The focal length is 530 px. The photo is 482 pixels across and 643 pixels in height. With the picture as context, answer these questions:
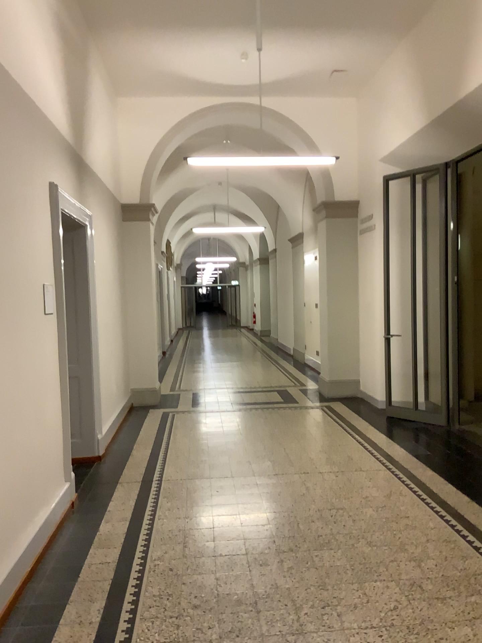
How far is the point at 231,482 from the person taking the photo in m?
4.50

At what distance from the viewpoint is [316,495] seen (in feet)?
13.8

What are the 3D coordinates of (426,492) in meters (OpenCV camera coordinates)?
(1.47, 1.40, 4.18)

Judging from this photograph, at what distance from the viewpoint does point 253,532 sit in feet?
11.7

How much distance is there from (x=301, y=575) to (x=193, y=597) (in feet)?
2.08

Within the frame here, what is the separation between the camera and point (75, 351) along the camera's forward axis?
15.3ft

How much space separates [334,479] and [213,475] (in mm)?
1049

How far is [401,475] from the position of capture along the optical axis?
4.55 meters

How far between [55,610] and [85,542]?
0.72m

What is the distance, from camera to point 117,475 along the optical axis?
4.77m

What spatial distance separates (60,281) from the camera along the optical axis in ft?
12.8

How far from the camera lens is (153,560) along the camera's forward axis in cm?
324

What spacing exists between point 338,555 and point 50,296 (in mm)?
2511

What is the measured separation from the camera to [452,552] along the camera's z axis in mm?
3254

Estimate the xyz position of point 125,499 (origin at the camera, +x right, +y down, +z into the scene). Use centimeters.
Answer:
(-90, 146, 418)

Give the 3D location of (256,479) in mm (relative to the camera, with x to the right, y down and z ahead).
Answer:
(138, 1415, 4547)
